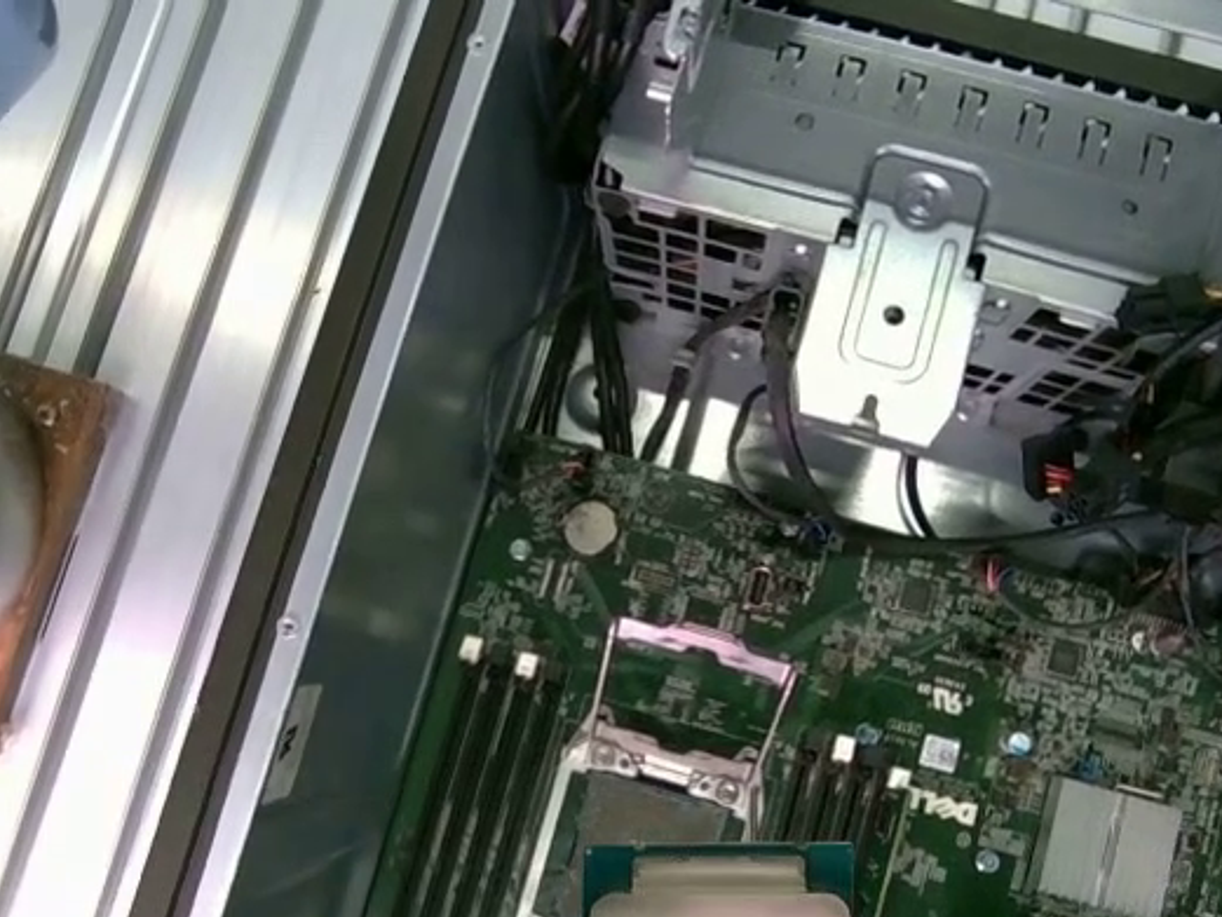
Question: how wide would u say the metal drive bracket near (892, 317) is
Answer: around 1.9 inches

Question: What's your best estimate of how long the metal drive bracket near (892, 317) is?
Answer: around 3.4 inches

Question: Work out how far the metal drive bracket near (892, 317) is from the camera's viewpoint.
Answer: around 10.7 inches

